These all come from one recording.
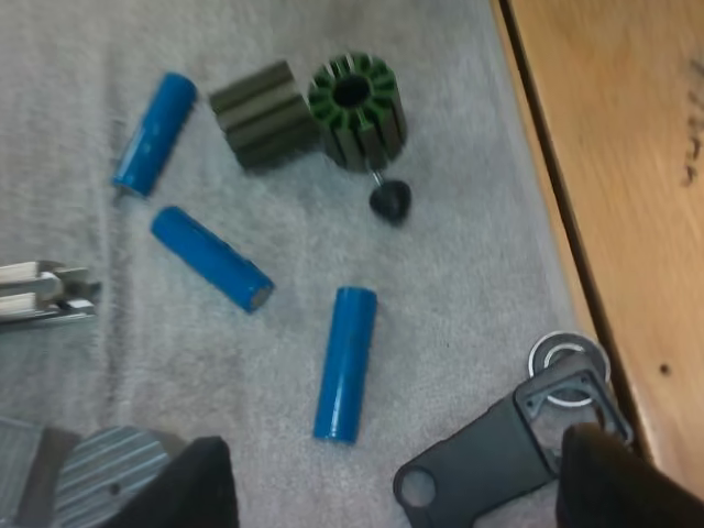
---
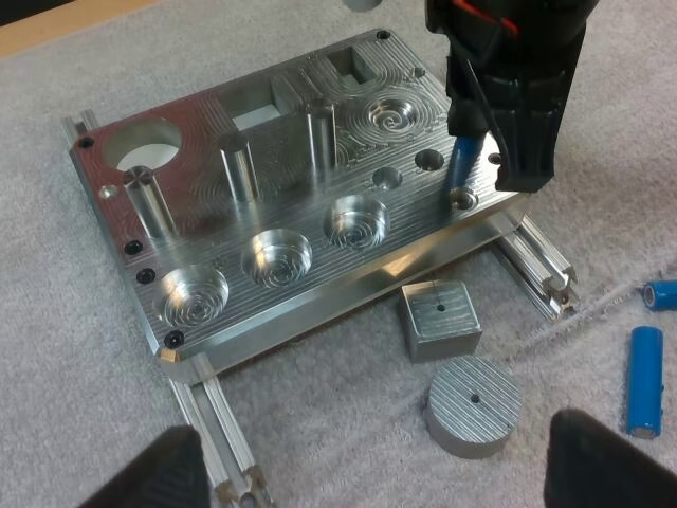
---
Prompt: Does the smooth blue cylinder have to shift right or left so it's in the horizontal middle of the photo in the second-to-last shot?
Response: right

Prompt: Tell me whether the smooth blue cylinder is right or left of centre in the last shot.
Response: right

